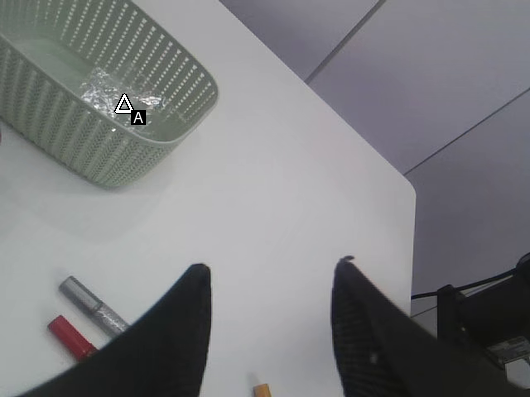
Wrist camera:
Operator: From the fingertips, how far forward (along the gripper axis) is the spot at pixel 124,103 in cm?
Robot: 32.2
